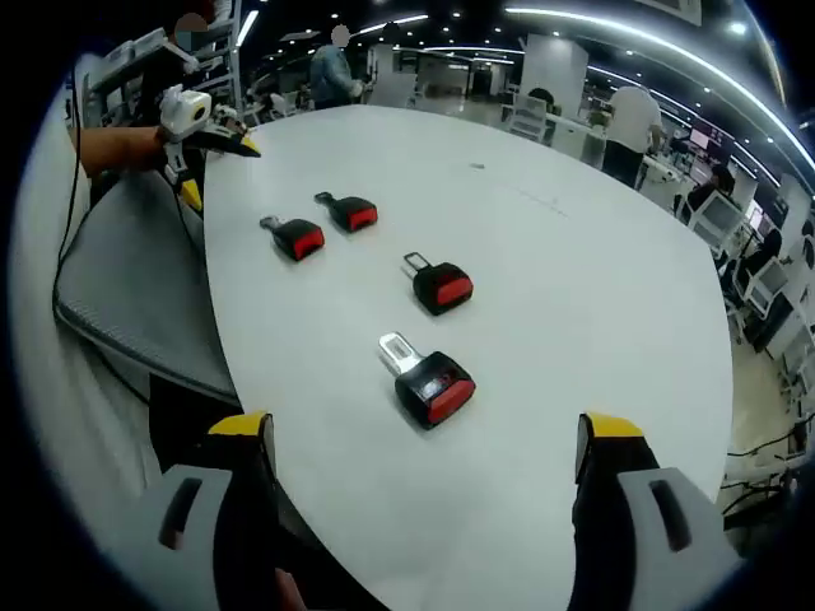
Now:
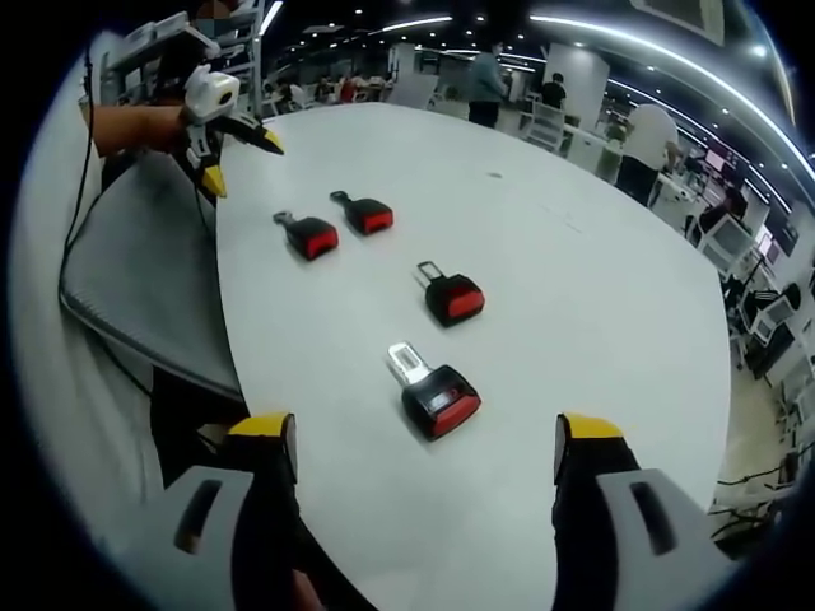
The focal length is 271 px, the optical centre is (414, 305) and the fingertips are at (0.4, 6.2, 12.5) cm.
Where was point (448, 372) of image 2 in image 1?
[440, 358]
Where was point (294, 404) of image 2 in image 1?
[288, 399]
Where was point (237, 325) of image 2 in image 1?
[230, 329]
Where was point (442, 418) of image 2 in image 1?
[436, 404]
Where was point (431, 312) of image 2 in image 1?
[419, 301]
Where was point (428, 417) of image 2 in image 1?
[422, 405]
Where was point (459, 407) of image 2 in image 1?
[453, 393]
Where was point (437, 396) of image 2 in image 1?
[430, 383]
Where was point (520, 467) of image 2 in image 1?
[522, 451]
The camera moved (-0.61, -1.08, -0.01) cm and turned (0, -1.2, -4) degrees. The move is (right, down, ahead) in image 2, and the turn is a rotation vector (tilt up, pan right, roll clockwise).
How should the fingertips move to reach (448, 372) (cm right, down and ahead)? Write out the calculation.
In image 1: (440, 358)
Lens distortion: too large to triangulate
Depth ≈ 22.2 cm
Right of the camera = (x - centre x) * depth / focal length = (448 - 414) * 22.2 / 271 = 2.8 cm
Down from the camera = (y - centre y) * depth / focal length = (372 - 305) * 22.2 / 271 = 5.5 cm
From the fingertips = (right, down, depth) - fingertips = (2.8, 5.5, 22.2) - (0.4, 6.2, 12.5) = (2.4, -0.7, 9.7) cm
If I closed now, would that point be between the fingertips? no
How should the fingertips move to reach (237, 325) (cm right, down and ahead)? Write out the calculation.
In image 1: (230, 329)
Lens distortion: too large to triangulate
Depth ≈ 26.0 cm
Right of the camera ≈ -20.1 cm
Down from the camera ≈ 2.2 cm
From the fingertips = (right, down, depth) - fingertips = (-20.1, 2.2, 26.0) - (0.4, 6.2, 12.5) = (-20.5, -4.0, 13.5) cm
If I closed now, would that point be between the fingertips? no
